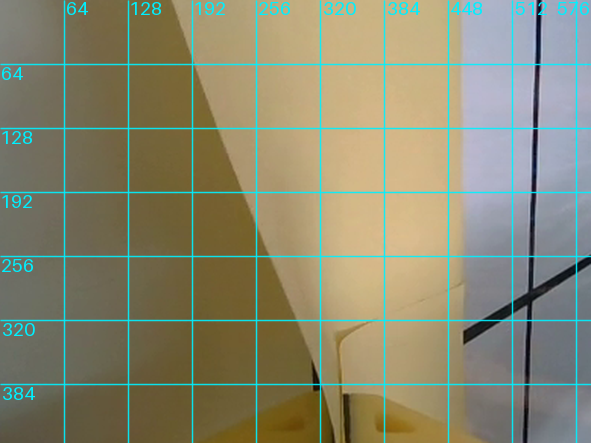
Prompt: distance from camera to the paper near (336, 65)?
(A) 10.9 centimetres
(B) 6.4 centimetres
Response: A

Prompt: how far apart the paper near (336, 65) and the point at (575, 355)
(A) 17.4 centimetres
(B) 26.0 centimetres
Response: A

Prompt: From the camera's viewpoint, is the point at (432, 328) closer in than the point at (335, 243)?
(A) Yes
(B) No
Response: B

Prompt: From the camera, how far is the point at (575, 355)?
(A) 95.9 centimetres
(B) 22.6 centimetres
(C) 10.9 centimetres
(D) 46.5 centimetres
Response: B

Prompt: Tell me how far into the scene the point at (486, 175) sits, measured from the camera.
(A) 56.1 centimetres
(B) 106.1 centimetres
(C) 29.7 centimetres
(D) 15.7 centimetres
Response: D

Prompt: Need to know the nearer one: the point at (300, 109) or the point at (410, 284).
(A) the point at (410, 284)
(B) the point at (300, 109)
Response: B

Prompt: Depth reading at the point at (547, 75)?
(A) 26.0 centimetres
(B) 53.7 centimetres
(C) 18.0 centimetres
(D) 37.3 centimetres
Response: C

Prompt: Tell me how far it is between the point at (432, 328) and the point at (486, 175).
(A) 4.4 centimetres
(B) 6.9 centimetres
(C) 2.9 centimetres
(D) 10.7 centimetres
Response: A

